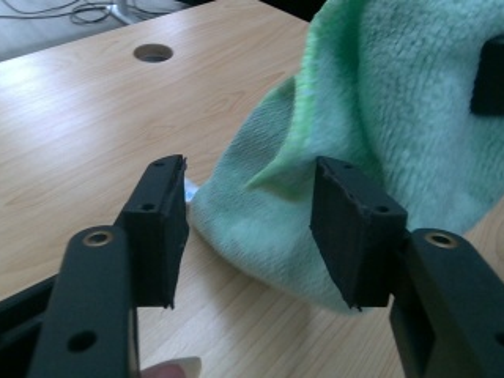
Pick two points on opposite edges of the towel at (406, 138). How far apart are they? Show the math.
Real size: about 8.7 cm
Opposite edges: (301, 68), (498, 199)
Size in the image = sqrt((498 - 301)^2 + (199 - 68)^2) = 237 px
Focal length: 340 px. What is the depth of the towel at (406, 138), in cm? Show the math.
Distance from the camera = focal length * real size / size in the image = 340 * 8.7 / 237 = 12.5 cm
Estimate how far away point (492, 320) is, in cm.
4.8
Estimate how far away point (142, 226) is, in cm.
7.5
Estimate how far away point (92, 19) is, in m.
1.83
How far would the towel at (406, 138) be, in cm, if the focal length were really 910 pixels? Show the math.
Distance from the camera = focal length * real size / size in the image = 910 * 8.7 / 237 = 33.4 cm
